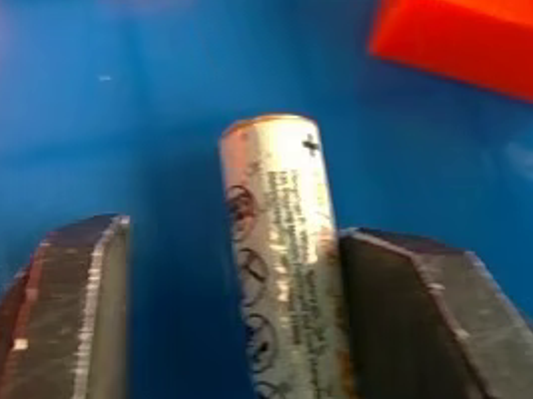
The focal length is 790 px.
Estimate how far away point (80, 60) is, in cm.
11.6
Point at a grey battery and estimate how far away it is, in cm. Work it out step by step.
Location: (278, 312)
Edge pixels: (241, 305), (341, 290)
Size in the image = √((341 - 241)² + (305 - 290)²) = 101 px
Actual size ≈ 1.4 cm
Distance from the camera = focal length · actual size / size in the image = 790 · 1.4 / 101 = 11.0 cm
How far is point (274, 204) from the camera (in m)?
0.11
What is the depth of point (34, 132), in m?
0.11
